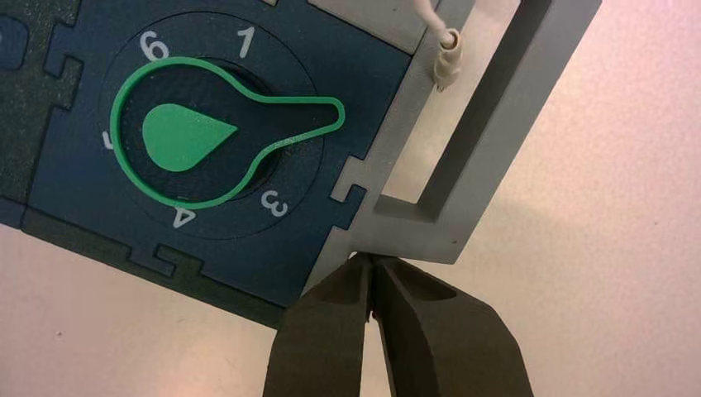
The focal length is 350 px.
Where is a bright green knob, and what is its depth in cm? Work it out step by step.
Pixel: (206, 133)
Edges: (172, 171), (195, 111)
Apparent size = √((195 − 172)² + (171 − 111)²) = 64 px
True size ≈ 2.1 cm
Distance from the camera = focal length × true size / apparent size = 350 × 2.1 / 64 = 11.5 cm
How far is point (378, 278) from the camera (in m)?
0.118
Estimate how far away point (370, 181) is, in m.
0.118
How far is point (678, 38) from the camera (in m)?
0.195
